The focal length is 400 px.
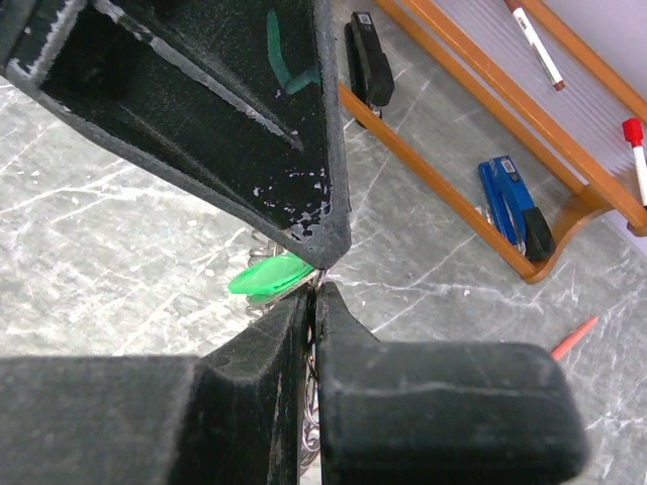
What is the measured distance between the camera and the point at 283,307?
118 mm

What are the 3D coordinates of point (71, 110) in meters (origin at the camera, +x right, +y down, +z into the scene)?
(-0.052, -0.026, 0.079)

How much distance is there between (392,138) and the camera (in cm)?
50.7

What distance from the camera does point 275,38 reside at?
85mm

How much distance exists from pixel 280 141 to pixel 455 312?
450mm

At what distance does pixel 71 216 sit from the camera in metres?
0.408

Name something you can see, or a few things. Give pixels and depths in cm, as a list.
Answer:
- blue stapler (510,202): 51.9 cm
- black stapler (369,62): 48.7 cm

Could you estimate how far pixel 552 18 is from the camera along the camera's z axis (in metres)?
0.445

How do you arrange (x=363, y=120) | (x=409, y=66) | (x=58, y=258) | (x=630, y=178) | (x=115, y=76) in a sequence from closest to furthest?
(x=115, y=76) → (x=58, y=258) → (x=630, y=178) → (x=363, y=120) → (x=409, y=66)

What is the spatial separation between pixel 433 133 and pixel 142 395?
57.2 centimetres

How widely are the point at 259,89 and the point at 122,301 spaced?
1.245 feet

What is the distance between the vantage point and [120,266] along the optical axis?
409mm

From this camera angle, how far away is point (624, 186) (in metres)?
0.418

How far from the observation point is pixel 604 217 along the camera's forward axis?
1.980ft

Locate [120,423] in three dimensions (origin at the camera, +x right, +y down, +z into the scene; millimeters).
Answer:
(-18, 15, 33)

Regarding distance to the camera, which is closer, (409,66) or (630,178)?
(630,178)

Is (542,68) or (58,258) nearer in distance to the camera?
(58,258)

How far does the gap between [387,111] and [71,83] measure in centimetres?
50.7
